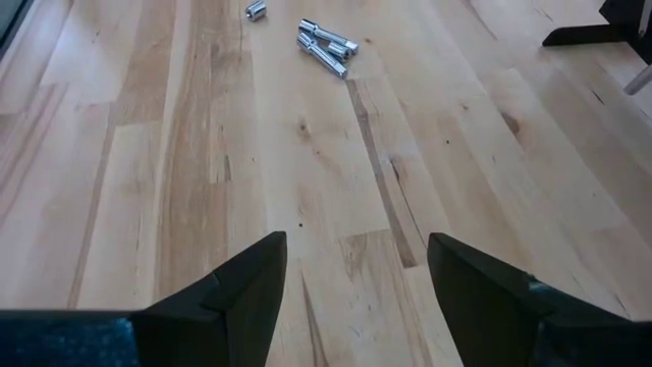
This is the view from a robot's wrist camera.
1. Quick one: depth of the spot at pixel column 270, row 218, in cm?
24.9
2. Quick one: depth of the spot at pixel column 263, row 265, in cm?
7.8
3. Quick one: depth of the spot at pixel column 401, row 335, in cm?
20.4
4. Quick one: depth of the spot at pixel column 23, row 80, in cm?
33.9
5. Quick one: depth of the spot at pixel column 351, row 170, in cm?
27.1
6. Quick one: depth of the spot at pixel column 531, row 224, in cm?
24.2
